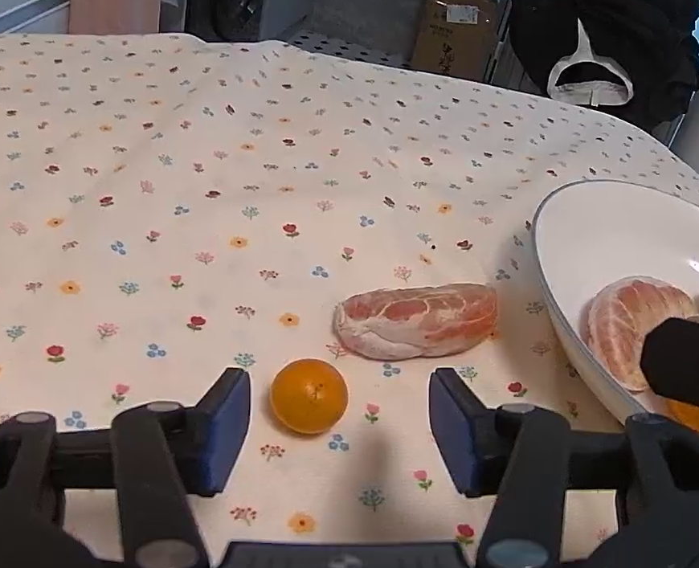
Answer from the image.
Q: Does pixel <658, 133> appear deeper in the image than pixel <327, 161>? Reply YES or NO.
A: YES
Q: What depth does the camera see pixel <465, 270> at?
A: around 284mm
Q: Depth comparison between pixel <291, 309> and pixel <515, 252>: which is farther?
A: pixel <515, 252>
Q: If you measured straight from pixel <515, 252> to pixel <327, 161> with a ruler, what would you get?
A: around 115mm
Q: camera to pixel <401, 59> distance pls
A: around 2559mm
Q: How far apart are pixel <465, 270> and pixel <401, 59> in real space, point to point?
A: around 2492mm
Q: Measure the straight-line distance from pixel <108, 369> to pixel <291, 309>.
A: around 78mm
